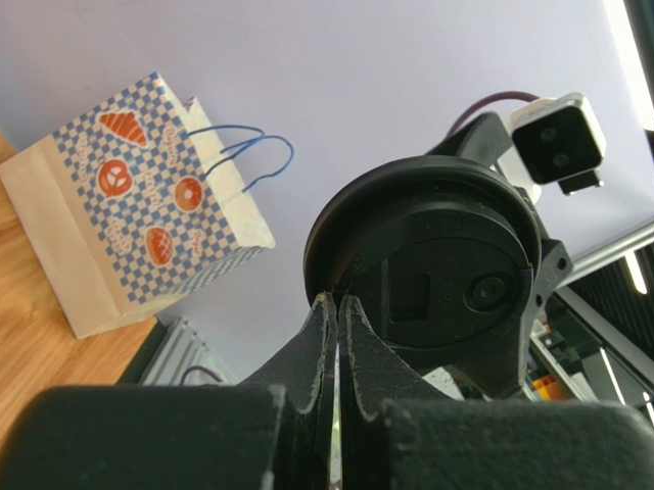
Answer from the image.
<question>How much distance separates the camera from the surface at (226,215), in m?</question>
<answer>Somewhere near 0.586 metres.</answer>
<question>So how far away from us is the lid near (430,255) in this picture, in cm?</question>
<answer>I'd say 14.7 centimetres.</answer>
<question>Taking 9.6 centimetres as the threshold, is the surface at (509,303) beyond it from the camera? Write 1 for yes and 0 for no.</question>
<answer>1</answer>
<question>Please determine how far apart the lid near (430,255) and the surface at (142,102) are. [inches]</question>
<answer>23.2 inches or so.</answer>
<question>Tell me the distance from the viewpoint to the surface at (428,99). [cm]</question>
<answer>75.9 centimetres, roughly.</answer>
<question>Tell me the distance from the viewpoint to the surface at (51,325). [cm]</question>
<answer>Estimated at 60.2 centimetres.</answer>
